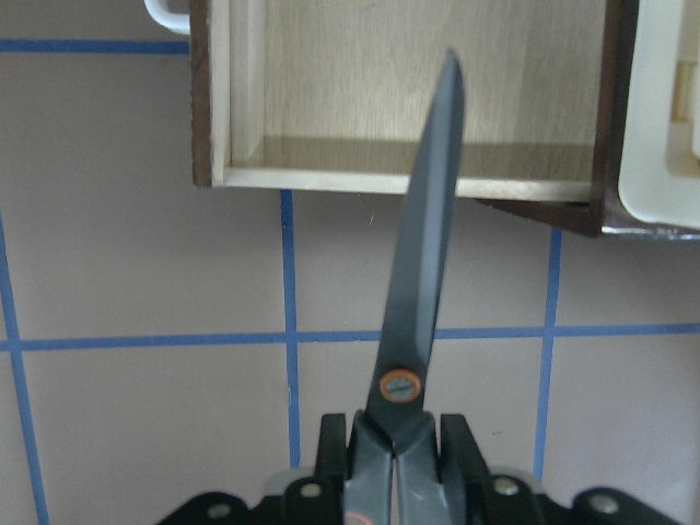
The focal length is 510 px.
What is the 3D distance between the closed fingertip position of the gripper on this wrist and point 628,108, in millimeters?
173

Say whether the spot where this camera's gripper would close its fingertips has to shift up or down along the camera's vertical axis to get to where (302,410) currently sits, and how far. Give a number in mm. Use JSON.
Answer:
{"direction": "down", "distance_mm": 81}

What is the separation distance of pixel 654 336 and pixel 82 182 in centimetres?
53.2

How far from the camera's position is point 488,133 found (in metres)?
0.305

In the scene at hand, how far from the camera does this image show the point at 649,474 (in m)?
0.515

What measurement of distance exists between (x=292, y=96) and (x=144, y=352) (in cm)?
27.5

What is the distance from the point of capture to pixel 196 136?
0.246 m

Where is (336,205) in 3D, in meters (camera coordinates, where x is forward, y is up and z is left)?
(0.434, 0.048, 0.016)

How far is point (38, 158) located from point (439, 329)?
1.209ft

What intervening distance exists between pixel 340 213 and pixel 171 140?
0.496 ft

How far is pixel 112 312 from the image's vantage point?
44.0 cm

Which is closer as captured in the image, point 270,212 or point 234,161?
point 234,161

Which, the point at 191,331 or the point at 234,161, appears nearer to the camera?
the point at 234,161

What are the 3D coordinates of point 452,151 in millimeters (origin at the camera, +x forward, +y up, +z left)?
(113, 25, -22)

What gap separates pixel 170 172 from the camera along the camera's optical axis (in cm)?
41.8

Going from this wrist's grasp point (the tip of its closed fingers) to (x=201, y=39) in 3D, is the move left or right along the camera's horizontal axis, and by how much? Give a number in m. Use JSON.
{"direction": "left", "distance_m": 0.084}

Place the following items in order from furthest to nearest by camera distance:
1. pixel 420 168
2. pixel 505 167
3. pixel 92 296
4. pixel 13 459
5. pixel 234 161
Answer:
pixel 13 459 > pixel 92 296 > pixel 505 167 > pixel 234 161 > pixel 420 168

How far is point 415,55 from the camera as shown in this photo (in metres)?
0.297

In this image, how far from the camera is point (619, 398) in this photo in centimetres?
49.3

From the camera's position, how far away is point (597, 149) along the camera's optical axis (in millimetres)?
234

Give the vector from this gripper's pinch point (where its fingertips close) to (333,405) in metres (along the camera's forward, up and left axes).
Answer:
(0.313, -0.076, 0.032)

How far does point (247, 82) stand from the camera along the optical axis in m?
0.276

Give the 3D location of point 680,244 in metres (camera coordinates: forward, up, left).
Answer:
(0.463, 0.016, -0.299)

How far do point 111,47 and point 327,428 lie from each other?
37.7cm

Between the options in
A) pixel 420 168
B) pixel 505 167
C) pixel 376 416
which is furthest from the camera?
pixel 505 167

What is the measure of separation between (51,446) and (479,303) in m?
0.414

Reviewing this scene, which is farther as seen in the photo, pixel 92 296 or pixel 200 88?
pixel 92 296
